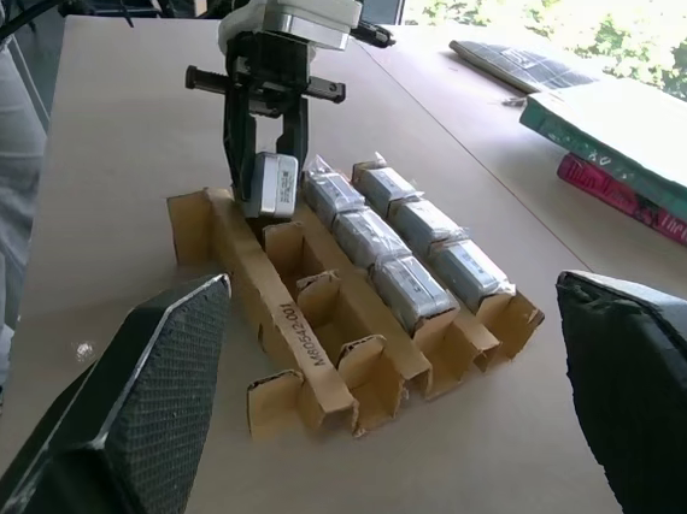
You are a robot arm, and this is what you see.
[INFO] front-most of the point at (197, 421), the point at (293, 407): the point at (197, 421)
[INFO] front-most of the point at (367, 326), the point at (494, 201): the point at (367, 326)
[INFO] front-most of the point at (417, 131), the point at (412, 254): the point at (412, 254)
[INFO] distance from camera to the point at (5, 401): 23.0 cm
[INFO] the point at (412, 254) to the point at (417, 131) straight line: 27.5 cm
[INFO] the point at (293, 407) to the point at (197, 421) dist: 16.1 cm
